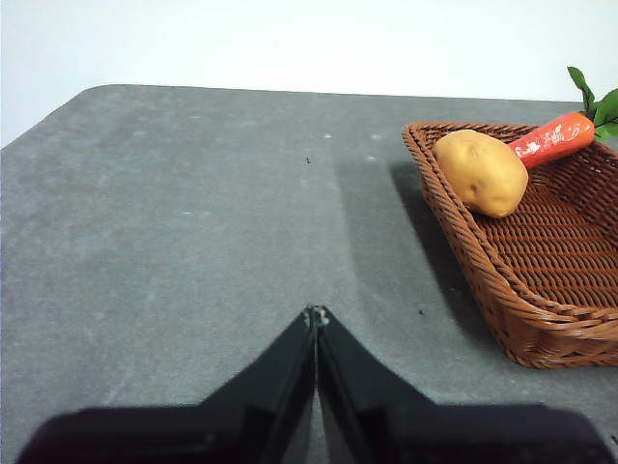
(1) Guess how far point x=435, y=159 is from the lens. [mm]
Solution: 395 millimeters
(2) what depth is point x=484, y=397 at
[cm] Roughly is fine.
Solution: 25 centimeters
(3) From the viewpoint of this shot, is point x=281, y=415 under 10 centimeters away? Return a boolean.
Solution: true
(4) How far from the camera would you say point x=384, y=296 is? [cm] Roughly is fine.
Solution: 32 centimeters
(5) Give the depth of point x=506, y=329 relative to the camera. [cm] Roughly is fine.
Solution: 26 centimeters
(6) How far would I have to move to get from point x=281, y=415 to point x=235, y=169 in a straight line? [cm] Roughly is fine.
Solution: 41 centimeters
